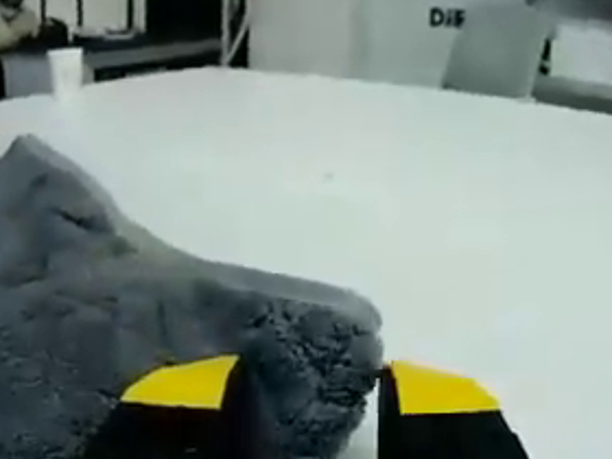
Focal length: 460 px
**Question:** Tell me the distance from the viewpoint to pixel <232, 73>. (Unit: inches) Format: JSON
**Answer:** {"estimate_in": 38.8}

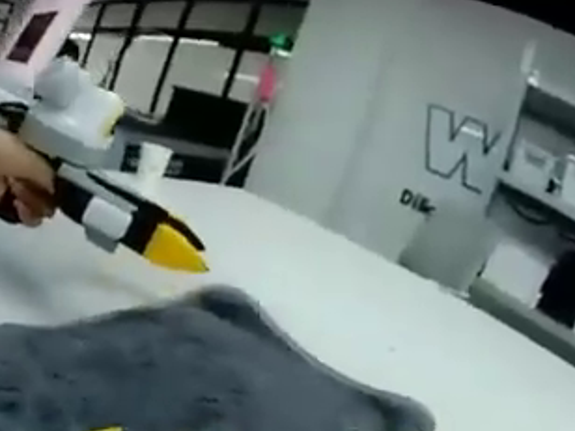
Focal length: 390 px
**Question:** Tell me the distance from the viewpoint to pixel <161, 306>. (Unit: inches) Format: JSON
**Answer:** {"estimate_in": 12.0}

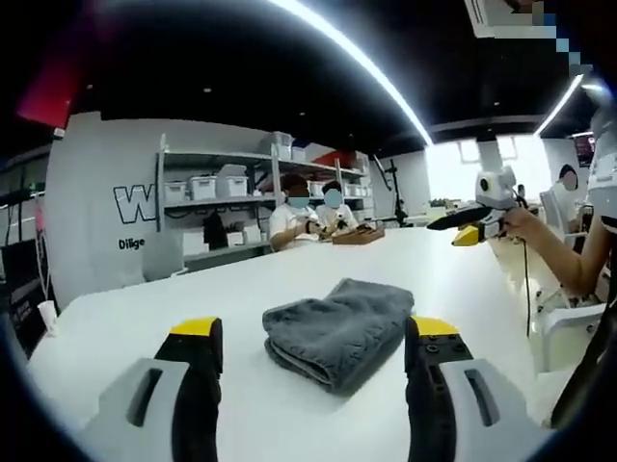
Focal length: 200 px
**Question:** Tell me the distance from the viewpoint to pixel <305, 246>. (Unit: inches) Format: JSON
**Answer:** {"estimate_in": 54.4}

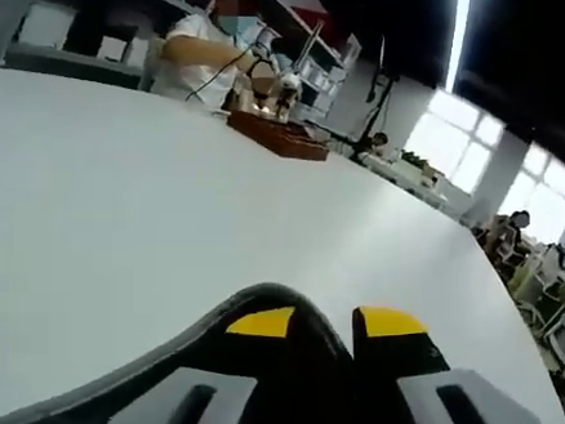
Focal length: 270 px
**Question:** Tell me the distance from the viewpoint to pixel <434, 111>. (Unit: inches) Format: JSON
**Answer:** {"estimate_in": 181.8}

